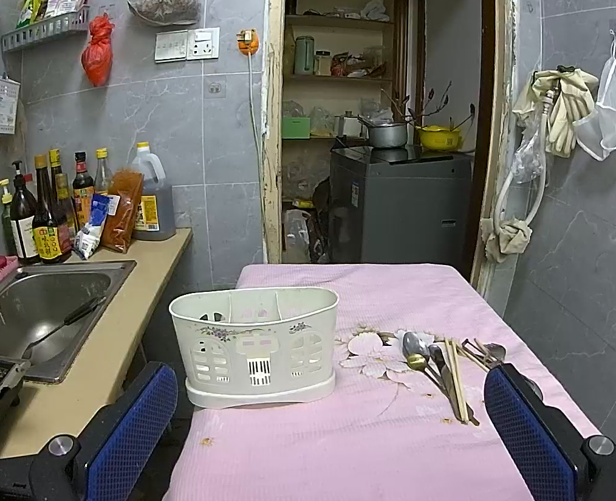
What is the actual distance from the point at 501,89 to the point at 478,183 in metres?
0.33

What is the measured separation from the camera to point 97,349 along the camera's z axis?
487 mm

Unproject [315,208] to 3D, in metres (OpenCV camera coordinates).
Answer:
(0.042, -0.237, 2.104)

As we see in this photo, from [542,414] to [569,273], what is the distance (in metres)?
1.07

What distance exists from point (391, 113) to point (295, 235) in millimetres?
927

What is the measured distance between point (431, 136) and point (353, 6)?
1.17m

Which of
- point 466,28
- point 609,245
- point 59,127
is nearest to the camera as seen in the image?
point 609,245

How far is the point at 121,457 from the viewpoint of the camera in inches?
2.85

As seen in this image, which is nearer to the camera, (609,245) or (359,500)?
(359,500)

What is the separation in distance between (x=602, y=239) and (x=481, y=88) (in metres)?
0.63

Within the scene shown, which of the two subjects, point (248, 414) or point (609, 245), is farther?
point (609, 245)

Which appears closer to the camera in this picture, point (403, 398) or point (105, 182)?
point (403, 398)

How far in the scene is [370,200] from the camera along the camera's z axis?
55.61 inches

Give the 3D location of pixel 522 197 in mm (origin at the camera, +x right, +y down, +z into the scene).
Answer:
(669, -169, 1027)

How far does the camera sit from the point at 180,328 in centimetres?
37.7

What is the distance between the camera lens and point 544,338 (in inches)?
39.13

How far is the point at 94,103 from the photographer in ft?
2.78

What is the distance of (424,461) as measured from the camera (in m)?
0.33

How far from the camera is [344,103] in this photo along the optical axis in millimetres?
2218

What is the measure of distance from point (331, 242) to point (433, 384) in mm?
1518

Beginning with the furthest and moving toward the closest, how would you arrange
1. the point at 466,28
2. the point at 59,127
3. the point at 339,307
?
1. the point at 466,28
2. the point at 59,127
3. the point at 339,307

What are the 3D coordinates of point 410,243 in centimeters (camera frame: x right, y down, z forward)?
(42.7, -3.0, 151.6)

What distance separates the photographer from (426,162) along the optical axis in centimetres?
141.4
